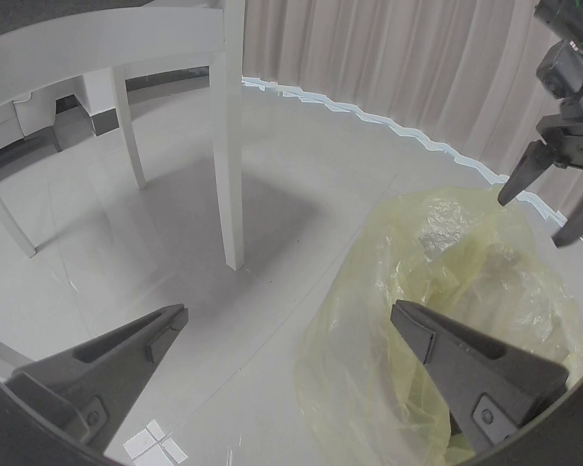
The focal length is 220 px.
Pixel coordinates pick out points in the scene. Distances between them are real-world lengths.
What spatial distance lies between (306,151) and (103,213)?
667mm

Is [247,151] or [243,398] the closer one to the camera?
[243,398]

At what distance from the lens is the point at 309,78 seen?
1244 mm

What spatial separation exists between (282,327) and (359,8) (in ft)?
4.949

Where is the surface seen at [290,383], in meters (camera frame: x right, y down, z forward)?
(-0.001, 0.223, 0.302)

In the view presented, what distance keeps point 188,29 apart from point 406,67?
1282 millimetres

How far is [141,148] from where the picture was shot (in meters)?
0.670

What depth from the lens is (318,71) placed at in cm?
119.3

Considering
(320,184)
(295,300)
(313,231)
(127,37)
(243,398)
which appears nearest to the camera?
(127,37)

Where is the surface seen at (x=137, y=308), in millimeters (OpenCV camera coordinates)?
(-264, 139, 335)

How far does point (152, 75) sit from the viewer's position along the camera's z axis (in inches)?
48.90

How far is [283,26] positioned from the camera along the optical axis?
1111mm

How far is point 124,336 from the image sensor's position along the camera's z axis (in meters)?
0.064

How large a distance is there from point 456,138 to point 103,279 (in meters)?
1.489

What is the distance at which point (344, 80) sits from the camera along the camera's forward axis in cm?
113.2

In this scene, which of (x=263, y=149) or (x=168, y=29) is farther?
(x=263, y=149)

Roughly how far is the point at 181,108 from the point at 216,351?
3.761 feet

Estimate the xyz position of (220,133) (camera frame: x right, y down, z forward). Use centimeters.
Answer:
(-8.0, -11.1, 22.7)

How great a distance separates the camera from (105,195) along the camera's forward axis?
0.492 metres

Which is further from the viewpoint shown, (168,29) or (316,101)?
(316,101)

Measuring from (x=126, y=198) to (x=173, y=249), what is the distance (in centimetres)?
23.9

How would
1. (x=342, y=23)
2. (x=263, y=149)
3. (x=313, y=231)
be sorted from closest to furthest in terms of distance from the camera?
(x=313, y=231), (x=263, y=149), (x=342, y=23)

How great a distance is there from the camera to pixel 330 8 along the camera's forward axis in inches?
35.65
